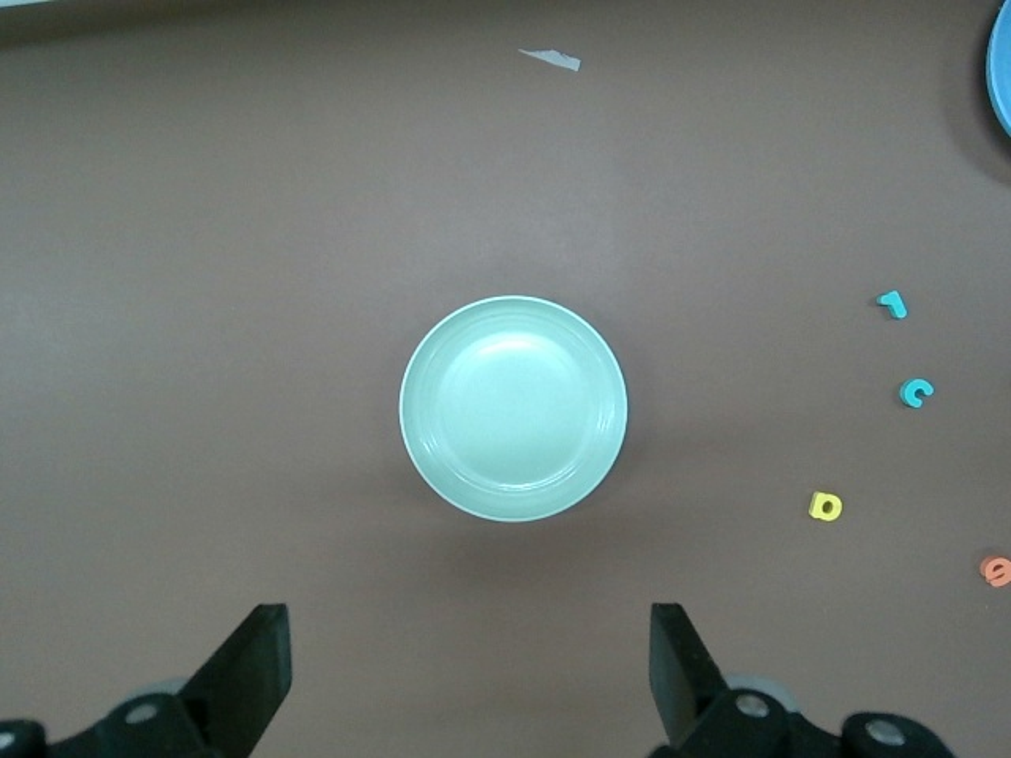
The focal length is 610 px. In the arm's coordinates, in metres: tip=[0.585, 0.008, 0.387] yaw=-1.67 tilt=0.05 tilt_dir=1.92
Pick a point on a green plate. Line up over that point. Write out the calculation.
Green plate: pixel (514, 403)
Spot straight below the gripper: (518, 408)
Error right in the picture ≈ -0.003 m
Error up in the picture ≈ 0.005 m
Picture right, in the arm's axes = (cos(yaw), sin(yaw)) = (cos(-1.67), sin(-1.67)) = (-0.099, -0.995)
Picture up, in the arm's axes = (-sin(yaw), cos(yaw)) = (0.995, -0.099)
Move = error right × picture right + error up × picture up = -0.003 × (-0.099, -0.995) + 0.005 × (0.995, -0.099) = (0.005, 0.002) m
Goal = tip + move = (0.585, 0.008) + (0.005, 0.002) = (0.590, 0.010) m
Length of the move = √(0.005² + 0.002²) = 0.005 m
Lined up before the move (within 0.02 m)? 0.005 < 0.02, so yes
